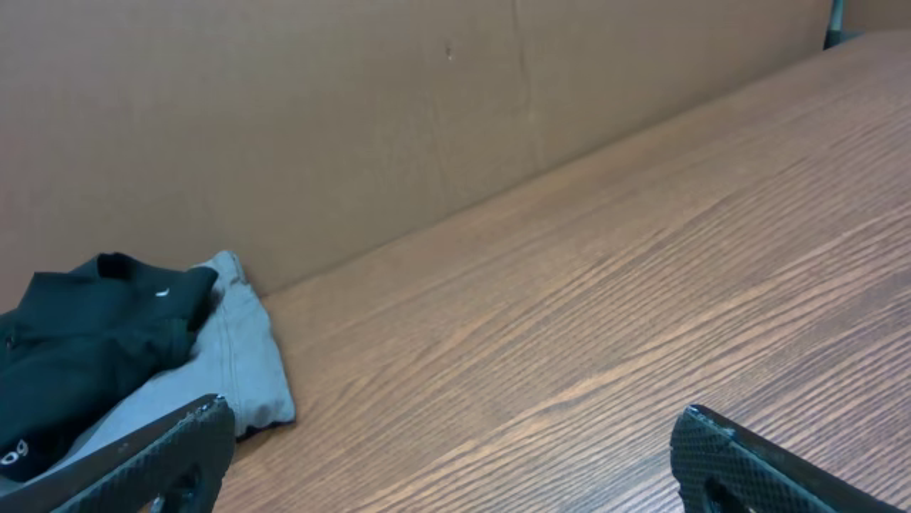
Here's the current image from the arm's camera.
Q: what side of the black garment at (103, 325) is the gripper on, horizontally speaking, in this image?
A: right
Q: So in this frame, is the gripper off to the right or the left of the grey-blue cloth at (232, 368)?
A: right
